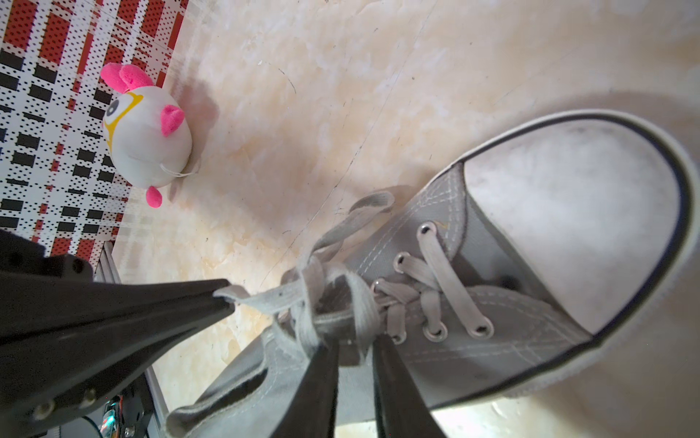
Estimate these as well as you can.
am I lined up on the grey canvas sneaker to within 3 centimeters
No
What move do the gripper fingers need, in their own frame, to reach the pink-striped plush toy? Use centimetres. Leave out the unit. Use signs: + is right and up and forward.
[-25.0, 4.9, 24.1]
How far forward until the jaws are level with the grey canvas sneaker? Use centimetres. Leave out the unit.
0.9
